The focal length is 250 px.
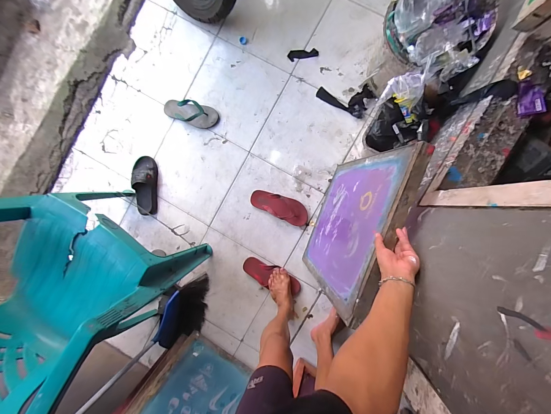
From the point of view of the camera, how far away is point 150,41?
1.110 metres

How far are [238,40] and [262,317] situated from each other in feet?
4.040

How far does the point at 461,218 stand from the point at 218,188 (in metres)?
0.912

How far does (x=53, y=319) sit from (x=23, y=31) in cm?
127.0

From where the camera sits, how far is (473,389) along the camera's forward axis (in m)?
0.286

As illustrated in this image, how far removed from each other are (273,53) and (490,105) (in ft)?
2.705

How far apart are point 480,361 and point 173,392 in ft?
3.192

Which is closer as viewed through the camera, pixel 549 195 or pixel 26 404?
pixel 549 195

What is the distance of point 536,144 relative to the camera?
572mm

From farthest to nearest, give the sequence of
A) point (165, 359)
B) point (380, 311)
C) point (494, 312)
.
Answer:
1. point (165, 359)
2. point (380, 311)
3. point (494, 312)

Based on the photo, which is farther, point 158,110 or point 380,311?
point 158,110

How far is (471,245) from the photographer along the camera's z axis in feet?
1.328

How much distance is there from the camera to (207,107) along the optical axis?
1.107 meters

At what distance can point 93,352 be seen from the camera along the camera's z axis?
97.1 centimetres

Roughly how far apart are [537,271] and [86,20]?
1.619 meters

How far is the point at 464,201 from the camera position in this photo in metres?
0.483

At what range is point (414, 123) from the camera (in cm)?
75.3

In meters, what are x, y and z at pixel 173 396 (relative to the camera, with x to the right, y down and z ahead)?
(-0.361, 0.668, 0.872)

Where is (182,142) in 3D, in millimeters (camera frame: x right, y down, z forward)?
(-426, -296, 1130)

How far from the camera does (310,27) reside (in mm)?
1044

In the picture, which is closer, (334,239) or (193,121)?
(334,239)

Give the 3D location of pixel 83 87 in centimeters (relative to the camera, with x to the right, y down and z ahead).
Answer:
(-85.5, -53.1, 110.0)

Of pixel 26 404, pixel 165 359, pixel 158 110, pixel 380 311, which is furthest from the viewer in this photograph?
pixel 158 110
